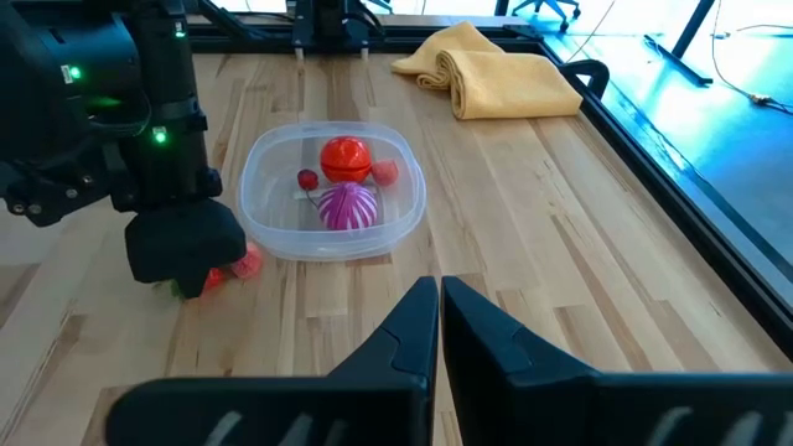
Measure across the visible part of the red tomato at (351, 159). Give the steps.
True size ≈ 5.3 cm
Opposite edges: (320, 159), (371, 159)
Apparent size = 371 - 320 = 51 px
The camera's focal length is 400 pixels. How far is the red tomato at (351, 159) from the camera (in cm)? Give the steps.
Distance from the camera = focal length · true size / apparent size = 400 · 5.3 / 51 = 41.6 cm
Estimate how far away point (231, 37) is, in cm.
64.9
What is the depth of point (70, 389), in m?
0.279
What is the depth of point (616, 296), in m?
0.371
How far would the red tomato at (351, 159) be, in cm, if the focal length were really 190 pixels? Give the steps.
Distance from the camera = focal length · true size / apparent size = 190 · 5.3 / 51 = 19.7 cm
